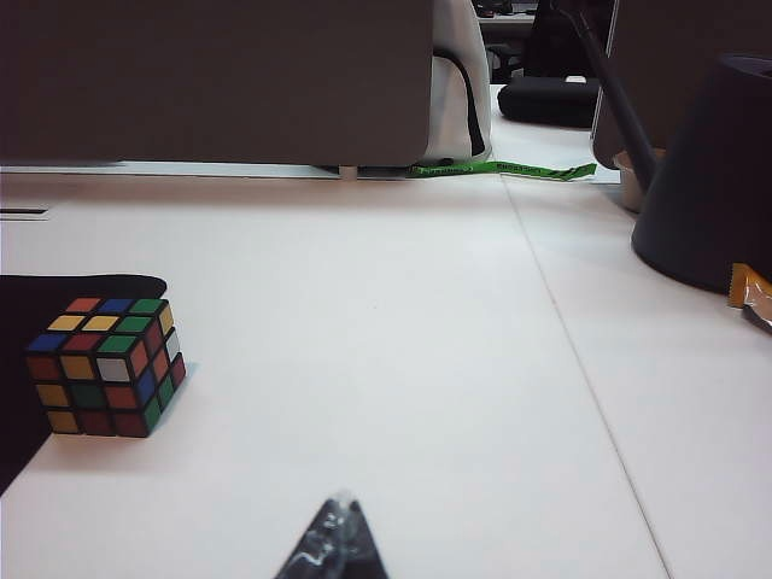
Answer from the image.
Input: How much more must the gripper move forward for its fingers to be level with the cube at (105,364)?
A: 15.8cm B: 24.6cm C: 59.6cm D: 38.3cm
Output: A
Input: How far left or right should I steer the arm to line up with the cube at (105,364)?
A: 14.4cm left B: 14.4cm right
Output: A
